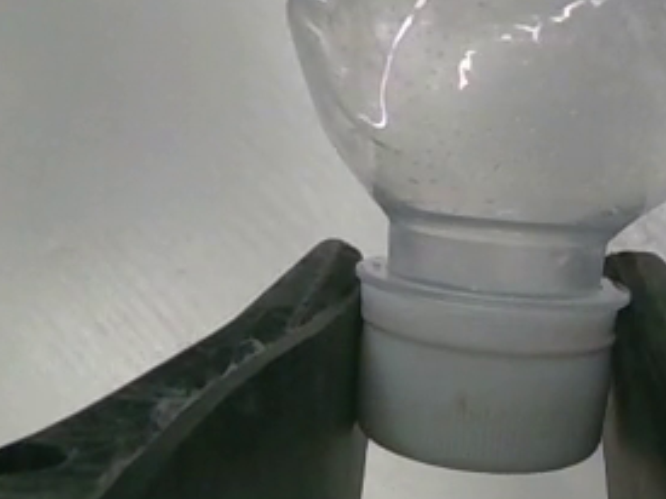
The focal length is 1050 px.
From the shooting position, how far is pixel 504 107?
0.330ft

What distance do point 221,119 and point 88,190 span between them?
1.60 inches

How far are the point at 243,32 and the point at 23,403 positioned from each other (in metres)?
0.11

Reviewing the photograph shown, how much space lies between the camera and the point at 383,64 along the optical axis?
104mm

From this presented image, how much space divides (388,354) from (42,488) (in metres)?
0.06

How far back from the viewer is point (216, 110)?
0.29 m

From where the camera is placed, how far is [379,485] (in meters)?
0.28

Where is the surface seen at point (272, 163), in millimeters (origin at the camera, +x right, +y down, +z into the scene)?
(-15, -24, 288)

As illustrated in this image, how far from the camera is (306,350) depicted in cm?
10.5

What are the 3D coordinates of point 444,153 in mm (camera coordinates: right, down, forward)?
(12, -10, 105)

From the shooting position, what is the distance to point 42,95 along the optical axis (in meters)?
0.30

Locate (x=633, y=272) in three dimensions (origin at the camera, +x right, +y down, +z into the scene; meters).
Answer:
(0.038, 0.003, 0.129)

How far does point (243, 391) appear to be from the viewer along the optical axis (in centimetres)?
9.4

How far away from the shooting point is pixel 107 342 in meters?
0.29

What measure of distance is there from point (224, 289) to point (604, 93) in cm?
20.0

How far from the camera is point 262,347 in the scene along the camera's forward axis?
106 mm
